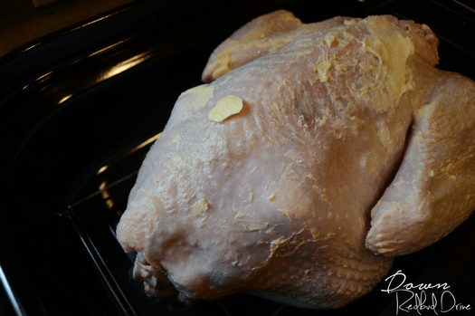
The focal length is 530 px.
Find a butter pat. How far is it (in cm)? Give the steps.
Location: (225, 108)
Edges: (209, 118), (242, 99)
Size in the image = √((242 − 209)² + (118 − 99)²) = 38 px
Real size ≈ 3.2 cm
Depth = focal length × real size / size in the image = 530 × 3.2 / 38 = 44.6 cm
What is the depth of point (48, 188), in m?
0.566
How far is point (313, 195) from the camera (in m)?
0.423
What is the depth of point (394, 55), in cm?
48.2
